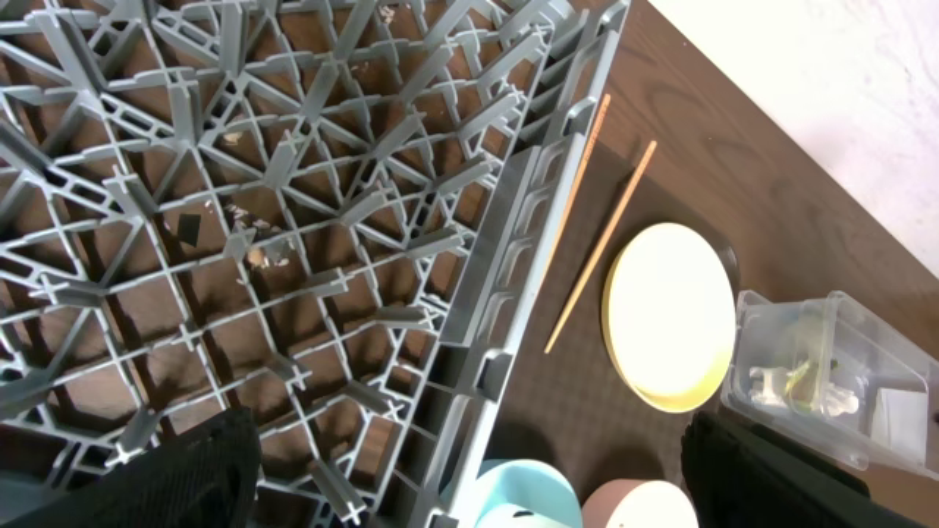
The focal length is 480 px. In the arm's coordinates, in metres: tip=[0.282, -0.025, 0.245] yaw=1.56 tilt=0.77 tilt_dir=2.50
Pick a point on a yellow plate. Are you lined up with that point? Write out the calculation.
Yellow plate: pixel (669, 317)
Going straight down, the gripper lands at: (301, 368)
Error right in the image ≈ 0.373 m
Error up in the image ≈ 0.036 m
Image right, in the arm's axes = (cos(yaw), sin(yaw)) = (cos(1.56), sin(1.56)) = (0.011, 1.000)
Image up, in the arm's axes = (-sin(yaw), cos(yaw)) = (-1.000, 0.011)
Move = error right · image right + error up · image up = 0.373 · (0.011, 1.000) + 0.036 · (-1.000, 0.011) = (-0.032, 0.373) m
Goal = tip + move = (0.282, -0.025) + (-0.032, 0.373) = (0.250, 0.348) m
Distance to move = √((-0.032)² + 0.373²) = 0.374 m
Lined up (within 0.02 m)? 0.374 ≥ 0.02, so no
